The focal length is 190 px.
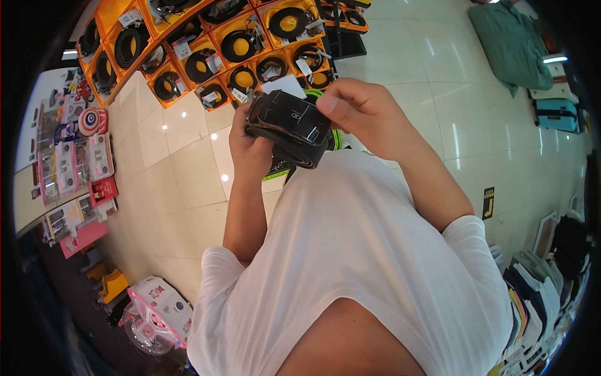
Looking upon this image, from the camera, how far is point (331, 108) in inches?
6.36

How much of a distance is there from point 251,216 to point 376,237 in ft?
0.68

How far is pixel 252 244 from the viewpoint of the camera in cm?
34.0

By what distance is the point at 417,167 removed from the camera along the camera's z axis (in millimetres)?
195

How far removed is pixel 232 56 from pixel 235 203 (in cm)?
46.9

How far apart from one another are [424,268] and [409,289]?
0.03 meters

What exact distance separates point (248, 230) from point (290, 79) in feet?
0.86

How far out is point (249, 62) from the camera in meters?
0.62

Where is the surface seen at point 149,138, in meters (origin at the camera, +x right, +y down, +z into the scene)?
(-1.826, -0.677, 1.577)

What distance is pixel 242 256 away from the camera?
337 mm

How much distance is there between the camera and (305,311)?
0.16 meters

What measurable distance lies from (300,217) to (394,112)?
0.17 metres

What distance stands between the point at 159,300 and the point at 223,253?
290.8 centimetres

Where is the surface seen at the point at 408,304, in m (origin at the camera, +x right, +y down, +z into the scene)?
(0.093, 0.100, 0.138)

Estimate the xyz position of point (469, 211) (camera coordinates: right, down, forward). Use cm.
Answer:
(26.4, 2.4, 23.0)

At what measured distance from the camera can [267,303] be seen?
17.7cm

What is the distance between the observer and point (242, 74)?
26.42 inches

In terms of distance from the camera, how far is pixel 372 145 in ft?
0.58
